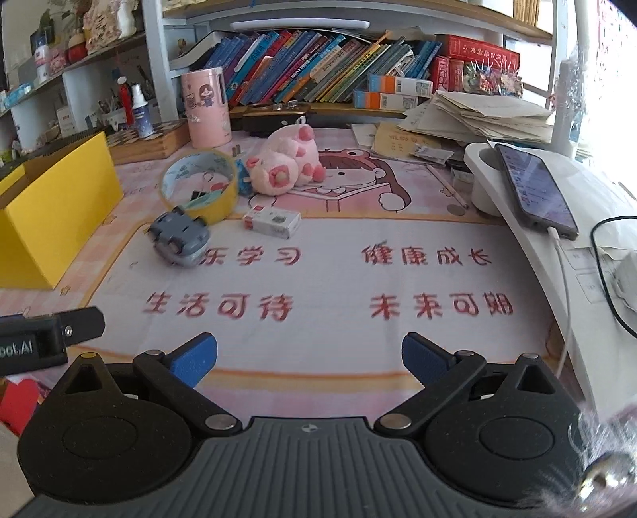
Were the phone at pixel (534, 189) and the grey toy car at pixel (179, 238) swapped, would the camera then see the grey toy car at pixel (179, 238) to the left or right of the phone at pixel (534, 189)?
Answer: Right
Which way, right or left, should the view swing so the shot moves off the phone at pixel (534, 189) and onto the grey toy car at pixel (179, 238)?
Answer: Left
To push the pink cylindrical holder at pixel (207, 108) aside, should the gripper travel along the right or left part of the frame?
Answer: Left
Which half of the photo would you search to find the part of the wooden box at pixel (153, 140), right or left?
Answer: Left
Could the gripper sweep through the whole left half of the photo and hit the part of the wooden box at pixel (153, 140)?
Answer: Yes
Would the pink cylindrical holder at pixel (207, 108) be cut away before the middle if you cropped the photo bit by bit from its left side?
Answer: Yes
